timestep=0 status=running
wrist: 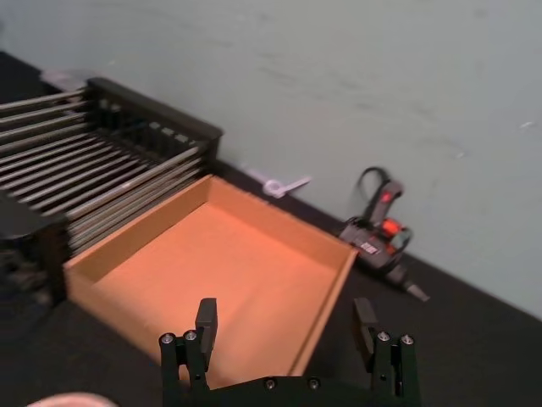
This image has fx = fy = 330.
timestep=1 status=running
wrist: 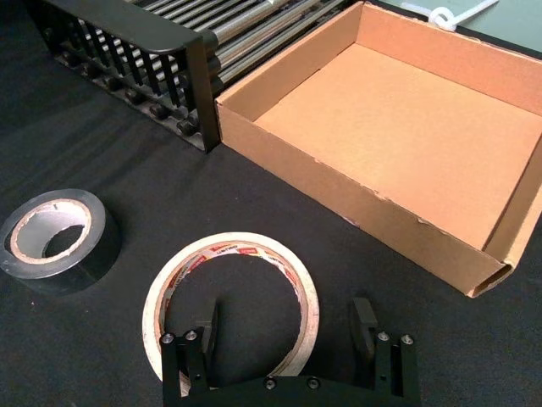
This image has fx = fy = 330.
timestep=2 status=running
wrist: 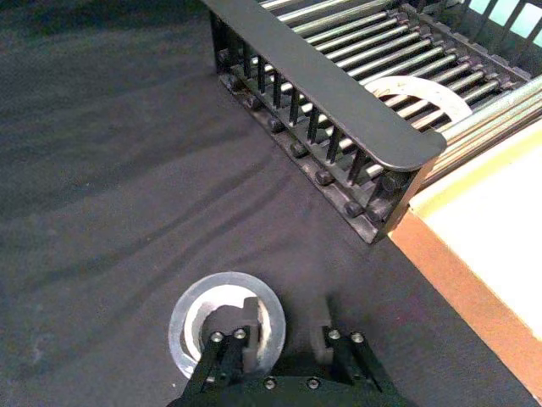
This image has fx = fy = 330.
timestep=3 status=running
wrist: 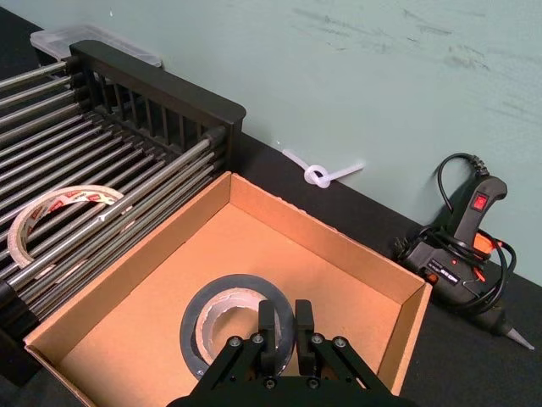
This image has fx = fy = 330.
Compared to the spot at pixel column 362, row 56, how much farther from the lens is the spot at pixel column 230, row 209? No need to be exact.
approximately 45 mm

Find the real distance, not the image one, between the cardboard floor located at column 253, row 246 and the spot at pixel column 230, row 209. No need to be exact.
approximately 51 mm

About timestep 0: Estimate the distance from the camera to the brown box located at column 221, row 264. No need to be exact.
approximately 355 mm

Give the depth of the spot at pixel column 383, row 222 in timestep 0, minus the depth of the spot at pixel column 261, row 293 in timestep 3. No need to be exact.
204 mm

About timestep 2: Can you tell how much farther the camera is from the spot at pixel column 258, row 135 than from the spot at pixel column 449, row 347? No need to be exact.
approximately 91 mm

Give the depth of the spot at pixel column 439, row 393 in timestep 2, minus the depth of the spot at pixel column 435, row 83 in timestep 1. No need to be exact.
-130 mm

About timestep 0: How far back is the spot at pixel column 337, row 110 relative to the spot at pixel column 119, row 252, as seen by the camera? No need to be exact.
approximately 101 mm

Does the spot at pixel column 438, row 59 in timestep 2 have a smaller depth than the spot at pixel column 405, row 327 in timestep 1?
nope

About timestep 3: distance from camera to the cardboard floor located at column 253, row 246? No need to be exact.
approximately 309 mm

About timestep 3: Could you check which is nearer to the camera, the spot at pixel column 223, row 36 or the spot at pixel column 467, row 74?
the spot at pixel column 467, row 74

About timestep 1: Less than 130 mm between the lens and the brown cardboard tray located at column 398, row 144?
nope

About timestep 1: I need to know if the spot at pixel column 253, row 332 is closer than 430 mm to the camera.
yep

